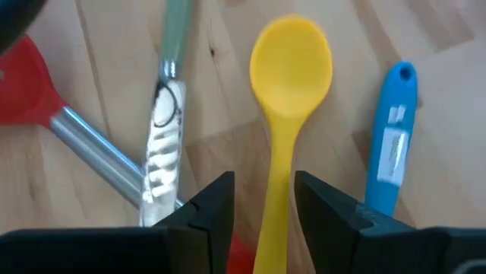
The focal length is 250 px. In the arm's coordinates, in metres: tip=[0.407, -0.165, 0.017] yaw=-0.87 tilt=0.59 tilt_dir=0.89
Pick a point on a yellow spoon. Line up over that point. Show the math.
Yellow spoon: at (291, 63)
Where the gripper would land: (267, 183)
Error right in the picture ~ 0.014 m
Error up in the picture ~ 0.064 m
Picture right, in the arm's axes = (cos(yaw), sin(yaw)) = (cos(-0.87), sin(-0.87)) = (0.645, -0.764)
Picture up, in the arm's axes = (-sin(yaw), cos(yaw)) = (0.764, 0.645)
Move = error right * picture right + error up * picture up = 0.014 * (0.645, -0.764) + 0.064 * (0.764, 0.645) = (0.058, 0.031) m
Goal = tip + move = (0.407, -0.165) + (0.058, 0.031) = (0.465, -0.134) m
Distance to move = sqrt(0.058**2 + 0.031**2) = 0.066 m
Lined up before the move (within 0.02 m)? 0.066 >= 0.02, so no
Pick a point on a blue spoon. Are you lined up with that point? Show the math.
Blue spoon: at (397, 103)
Where the gripper would land: (267, 183)
Error right in the picture ~ 0.066 m
Error up in the picture ~ 0.040 m
Picture right, in the arm's axes = (cos(yaw), sin(yaw)) = (cos(-0.87), sin(-0.87)) = (0.645, -0.764)
Picture up, in the arm's axes = (-sin(yaw), cos(yaw)) = (0.764, 0.645)
Move = error right * picture right + error up * picture up = 0.066 * (0.645, -0.764) + 0.040 * (0.764, 0.645) = (0.073, -0.025) m
Goal = tip + move = (0.407, -0.165) + (0.073, -0.025) = (0.480, -0.190) m
Distance to move = sqrt(0.073**2 + (-0.025)**2) = 0.077 m
Lined up (within 0.02 m)? 0.077 >= 0.02, so no
